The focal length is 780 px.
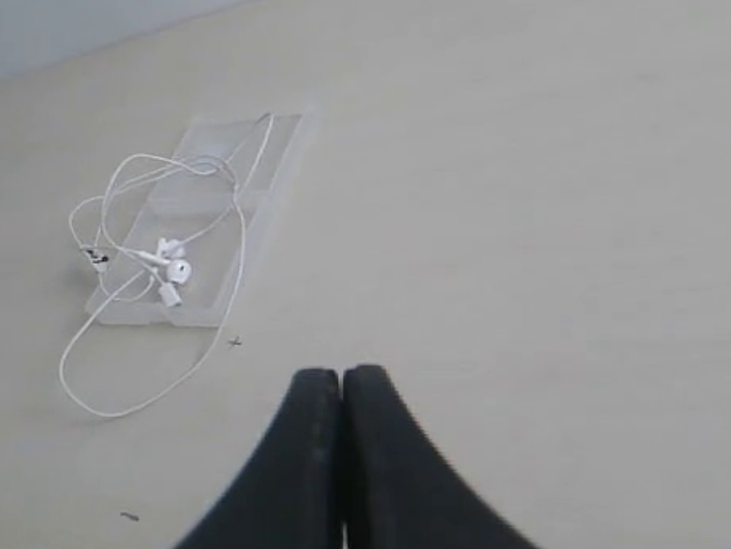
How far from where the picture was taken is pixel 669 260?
14.96 inches

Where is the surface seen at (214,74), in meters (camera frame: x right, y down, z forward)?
(-0.131, -0.173, 0.665)

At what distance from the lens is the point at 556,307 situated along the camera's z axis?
0.389 m

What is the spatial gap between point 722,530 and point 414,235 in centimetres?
21.5

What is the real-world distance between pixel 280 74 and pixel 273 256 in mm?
198

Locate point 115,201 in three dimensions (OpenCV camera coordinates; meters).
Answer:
(-0.195, -0.057, 0.605)

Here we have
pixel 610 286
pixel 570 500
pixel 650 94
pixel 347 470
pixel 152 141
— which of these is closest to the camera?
pixel 347 470

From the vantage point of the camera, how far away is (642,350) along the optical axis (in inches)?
14.15

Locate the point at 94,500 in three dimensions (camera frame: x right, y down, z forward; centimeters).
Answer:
(-14.8, 12.3, 43.9)

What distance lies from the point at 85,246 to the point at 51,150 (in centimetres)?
17.2

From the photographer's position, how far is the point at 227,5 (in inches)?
28.86

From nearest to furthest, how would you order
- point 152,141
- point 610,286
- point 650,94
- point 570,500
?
point 570,500 → point 610,286 → point 650,94 → point 152,141

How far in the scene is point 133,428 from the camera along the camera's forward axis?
0.458 m

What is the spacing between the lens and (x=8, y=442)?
1.622 feet

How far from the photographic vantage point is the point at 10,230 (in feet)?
2.116

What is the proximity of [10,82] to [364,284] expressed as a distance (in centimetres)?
58.4

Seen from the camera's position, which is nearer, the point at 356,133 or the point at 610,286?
the point at 610,286

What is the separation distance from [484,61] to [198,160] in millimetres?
225

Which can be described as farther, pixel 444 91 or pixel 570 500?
pixel 444 91

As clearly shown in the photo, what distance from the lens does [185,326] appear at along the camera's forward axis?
0.489m

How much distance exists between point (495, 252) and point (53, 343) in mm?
307

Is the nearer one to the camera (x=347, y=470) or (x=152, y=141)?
(x=347, y=470)

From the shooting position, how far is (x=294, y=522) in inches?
3.10
